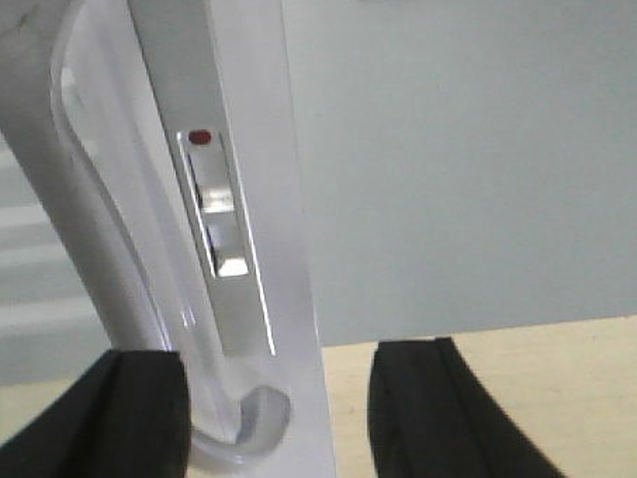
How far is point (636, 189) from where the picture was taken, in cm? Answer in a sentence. It's 160.4 centimeters away.
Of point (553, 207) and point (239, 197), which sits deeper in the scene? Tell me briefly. point (553, 207)
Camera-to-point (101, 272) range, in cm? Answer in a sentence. I'd estimate 25.9 centimeters.
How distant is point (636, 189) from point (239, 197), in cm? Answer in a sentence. It comes to 149.4 centimeters.
